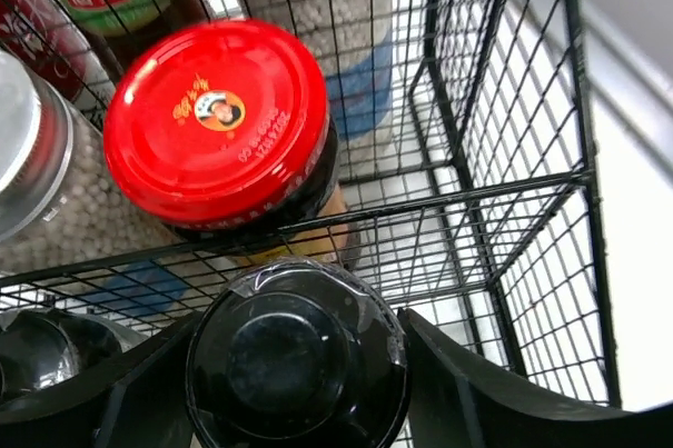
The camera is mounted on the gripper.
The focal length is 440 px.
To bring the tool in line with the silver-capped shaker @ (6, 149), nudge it left.
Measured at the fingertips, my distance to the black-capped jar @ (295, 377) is 47 mm.
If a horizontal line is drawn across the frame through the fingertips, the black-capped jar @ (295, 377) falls below it.
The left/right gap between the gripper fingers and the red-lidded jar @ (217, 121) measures 22 mm to the left.
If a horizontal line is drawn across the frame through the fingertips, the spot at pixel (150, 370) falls below it.
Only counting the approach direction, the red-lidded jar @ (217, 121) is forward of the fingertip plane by 23 mm.
